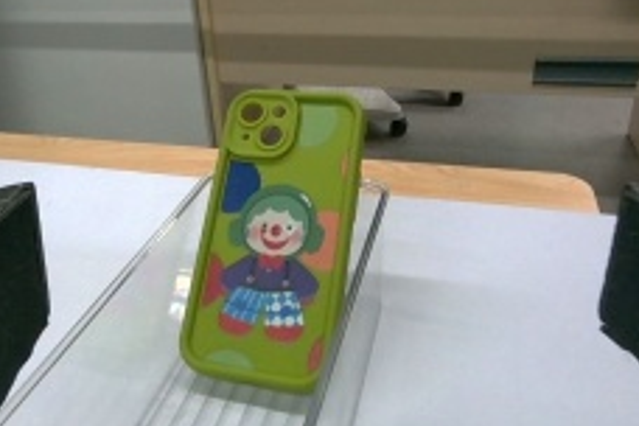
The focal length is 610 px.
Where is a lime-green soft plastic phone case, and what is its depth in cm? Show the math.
Position in the image: (270, 264)
Edges: (248, 383), (307, 92)
Size in the image = sqrt((307 - 248)**2 + (383 - 92)**2) = 297 px
Physical size ~ 15.0 cm
Depth = focal length * physical size / size in the image = 610 * 15.0 / 297 = 30.8 cm
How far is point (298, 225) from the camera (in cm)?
30.2
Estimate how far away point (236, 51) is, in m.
1.594
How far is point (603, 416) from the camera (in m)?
0.260
